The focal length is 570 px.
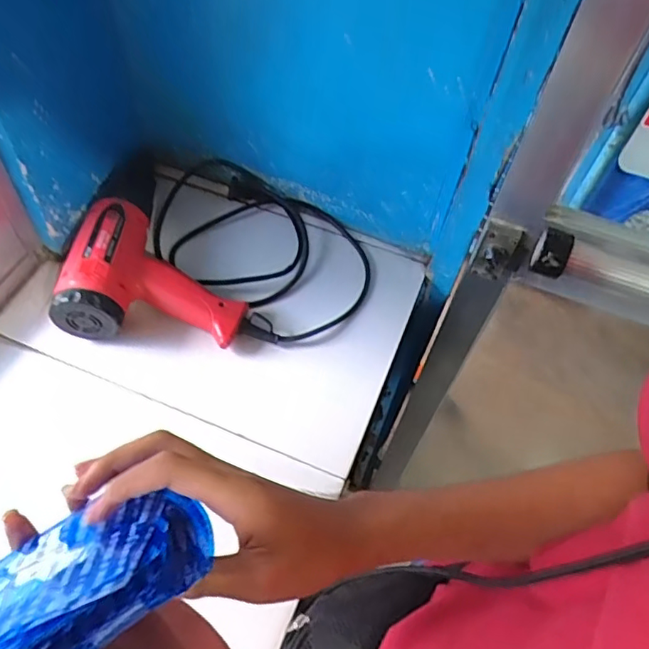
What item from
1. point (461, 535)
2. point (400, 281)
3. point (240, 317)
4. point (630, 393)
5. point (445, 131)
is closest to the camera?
point (461, 535)

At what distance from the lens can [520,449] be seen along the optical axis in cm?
155.8

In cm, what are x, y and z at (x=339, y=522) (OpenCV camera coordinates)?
(0.9, 11.2, 32.2)

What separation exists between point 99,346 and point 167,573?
39.5 cm

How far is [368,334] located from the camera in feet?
2.125

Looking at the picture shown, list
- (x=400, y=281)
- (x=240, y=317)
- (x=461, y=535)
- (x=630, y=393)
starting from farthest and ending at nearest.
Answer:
(x=630, y=393), (x=400, y=281), (x=240, y=317), (x=461, y=535)

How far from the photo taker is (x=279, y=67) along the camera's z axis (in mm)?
568

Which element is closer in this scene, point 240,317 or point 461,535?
point 461,535

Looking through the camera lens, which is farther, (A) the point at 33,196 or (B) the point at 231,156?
(B) the point at 231,156

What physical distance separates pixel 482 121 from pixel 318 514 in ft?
1.286

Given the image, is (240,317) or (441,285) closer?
(240,317)

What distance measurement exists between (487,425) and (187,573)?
1419 mm

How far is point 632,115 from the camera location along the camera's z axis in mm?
1259

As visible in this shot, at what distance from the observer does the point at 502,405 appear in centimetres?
159.2

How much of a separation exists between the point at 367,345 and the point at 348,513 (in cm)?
32.4

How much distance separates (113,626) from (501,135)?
476 millimetres

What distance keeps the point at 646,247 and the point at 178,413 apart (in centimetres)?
47.1

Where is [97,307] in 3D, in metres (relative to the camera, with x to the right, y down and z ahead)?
(-0.223, -0.017, 0.556)

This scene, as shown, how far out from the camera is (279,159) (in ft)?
2.263

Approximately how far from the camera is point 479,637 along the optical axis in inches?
13.09

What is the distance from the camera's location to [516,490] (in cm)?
36.8

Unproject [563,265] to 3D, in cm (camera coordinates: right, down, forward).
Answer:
(20.9, -5.1, 49.6)

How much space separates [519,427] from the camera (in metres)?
1.571
